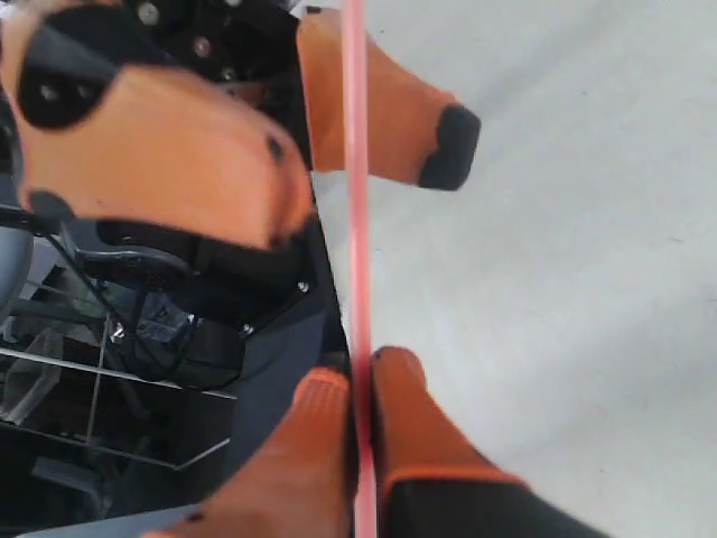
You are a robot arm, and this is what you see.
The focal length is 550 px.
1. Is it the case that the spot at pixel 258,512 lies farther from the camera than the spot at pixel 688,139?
No
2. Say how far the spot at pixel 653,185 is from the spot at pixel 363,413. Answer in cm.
29.3 cm
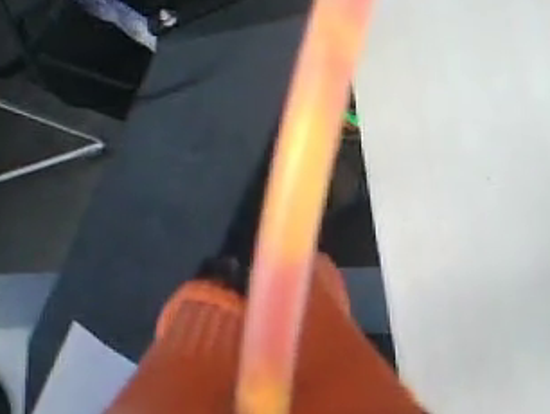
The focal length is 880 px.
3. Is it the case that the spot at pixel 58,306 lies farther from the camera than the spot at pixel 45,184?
No
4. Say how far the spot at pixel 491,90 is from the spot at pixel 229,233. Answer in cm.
13.5 cm
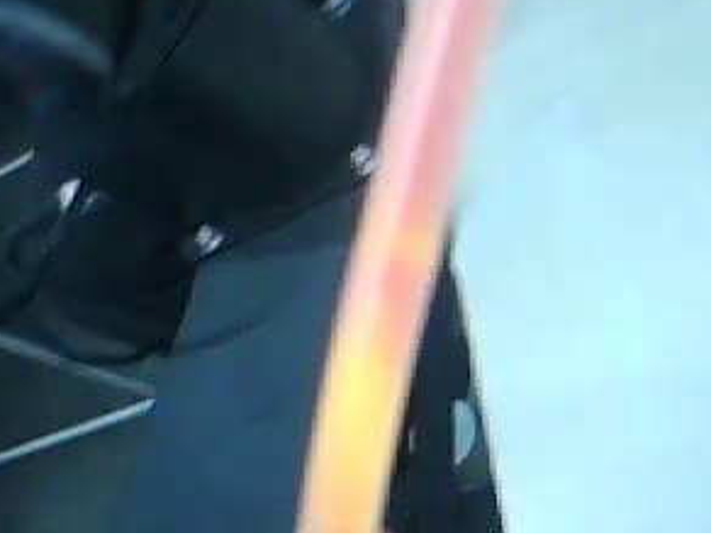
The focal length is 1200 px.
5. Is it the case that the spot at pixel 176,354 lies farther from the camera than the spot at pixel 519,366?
Yes
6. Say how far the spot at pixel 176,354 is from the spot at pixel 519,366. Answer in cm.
15.0 cm
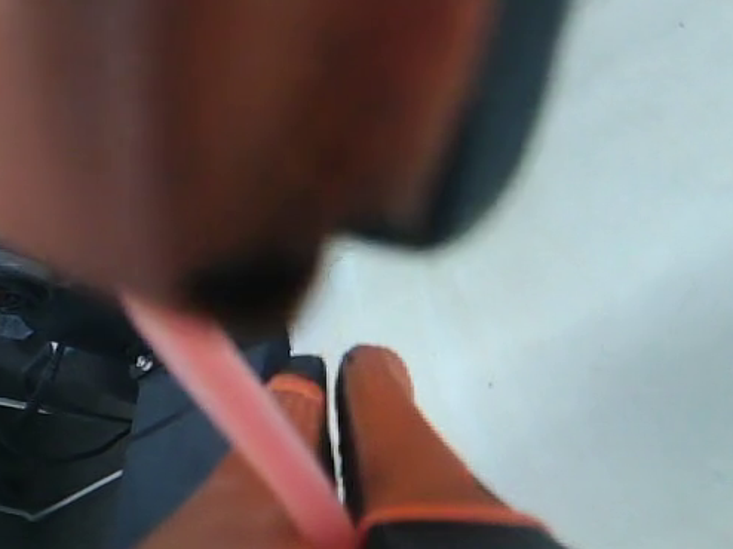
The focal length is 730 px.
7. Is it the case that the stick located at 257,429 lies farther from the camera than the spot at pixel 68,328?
No
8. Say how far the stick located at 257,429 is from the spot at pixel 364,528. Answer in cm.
1.4 cm
